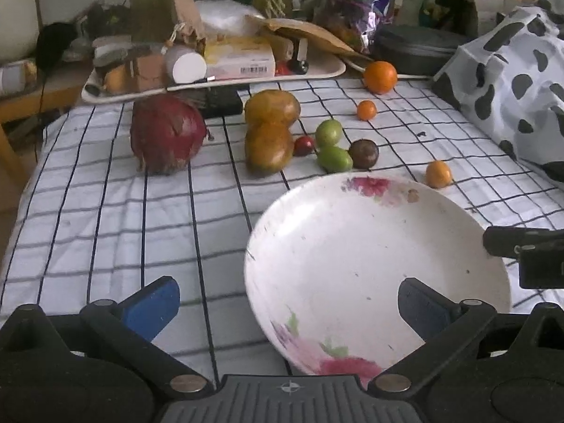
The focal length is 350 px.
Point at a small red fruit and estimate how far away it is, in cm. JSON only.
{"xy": [304, 145], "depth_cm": 36.9}
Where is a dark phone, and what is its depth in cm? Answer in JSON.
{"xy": [220, 101], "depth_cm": 43.3}
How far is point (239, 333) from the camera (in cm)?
22.3
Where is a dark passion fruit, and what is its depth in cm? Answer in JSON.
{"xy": [363, 154], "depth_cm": 36.0}
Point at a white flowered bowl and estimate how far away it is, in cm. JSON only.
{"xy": [367, 264], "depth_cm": 26.7}
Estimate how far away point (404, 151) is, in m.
0.397
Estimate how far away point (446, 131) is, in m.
0.439
